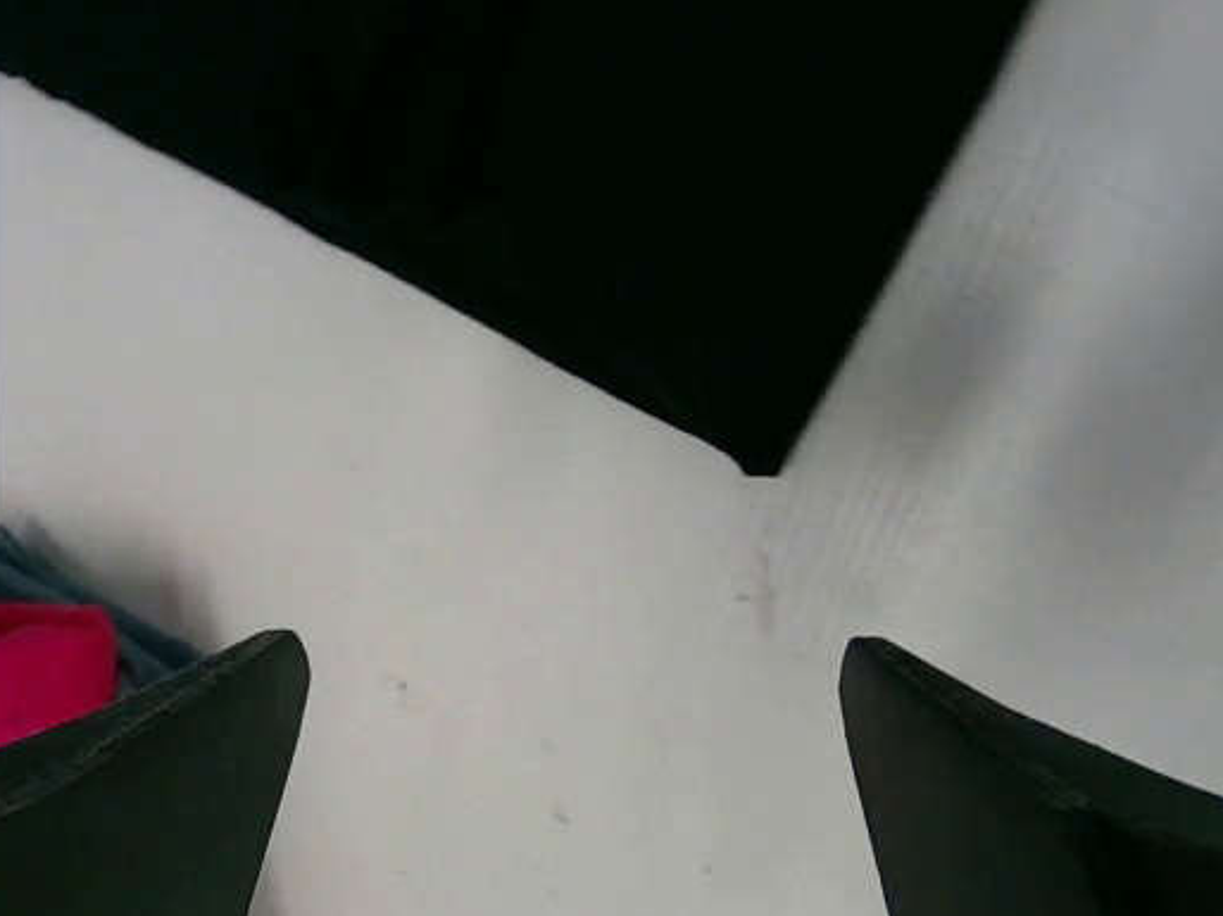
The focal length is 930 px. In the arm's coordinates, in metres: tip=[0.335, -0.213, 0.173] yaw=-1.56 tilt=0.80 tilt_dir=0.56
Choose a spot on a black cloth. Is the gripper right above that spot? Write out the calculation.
Black cloth: at (655, 165)
Where the gripper would land: (831, 500)
Offset right in the picture ≈ -0.053 m
Offset up in the picture ≈ 0.098 m
Picture right, in the arm's axes = (cos(yaw), sin(yaw)) = (cos(-1.56), sin(-1.56)) = (0.011, -1.000)
Picture up, in the arm's axes = (-sin(yaw), cos(yaw)) = (1.000, 0.011)
Move = offset right × picture right + offset up × picture up = -0.053 × (0.011, -1.000) + 0.098 × (1.000, 0.011) = (0.097, 0.054) m
Goal = tip + move = (0.335, -0.213) + (0.097, 0.054) = (0.432, -0.159) m
Length of the move = √(0.097² + 0.054²) = 0.111 m
Lined up (within 0.02 m)? 0.111 ≥ 0.02, so no
